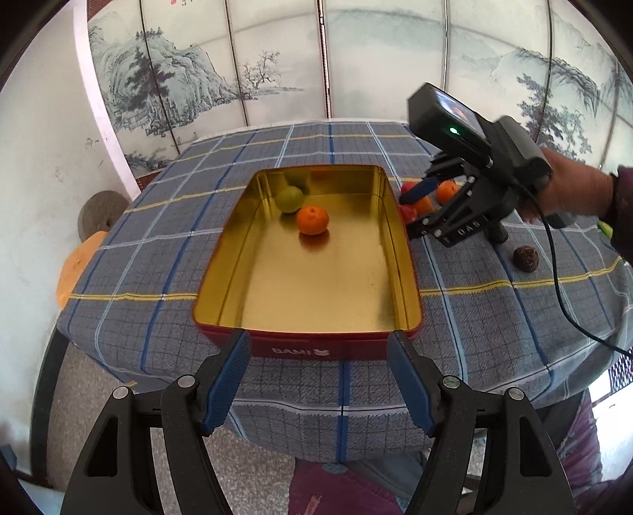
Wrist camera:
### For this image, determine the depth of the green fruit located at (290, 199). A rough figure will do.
From the lens, the green fruit located at (290, 199) is about 302 millimeters away.

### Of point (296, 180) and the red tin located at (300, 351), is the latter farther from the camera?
No

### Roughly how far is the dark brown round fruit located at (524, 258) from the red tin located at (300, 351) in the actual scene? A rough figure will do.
A straight line from the dark brown round fruit located at (524, 258) to the red tin located at (300, 351) would be 281 millimeters long.

